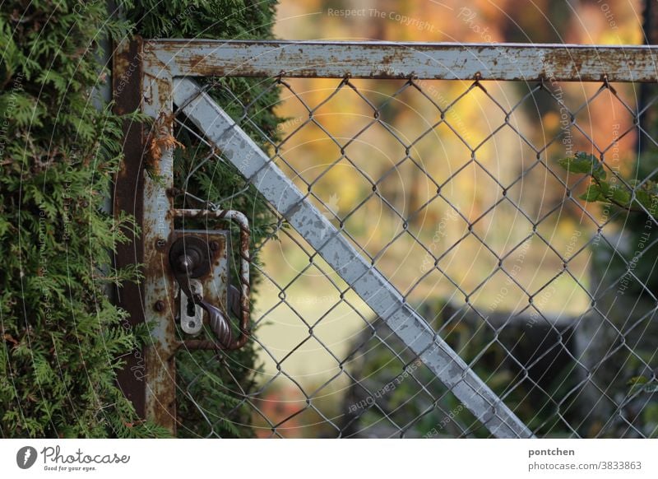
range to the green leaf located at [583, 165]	1.113 metres
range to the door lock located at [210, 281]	1.088 metres
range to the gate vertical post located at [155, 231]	1.087 metres
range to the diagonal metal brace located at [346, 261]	1.086 metres
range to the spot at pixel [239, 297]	1.108 metres
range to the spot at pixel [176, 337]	1.100 metres
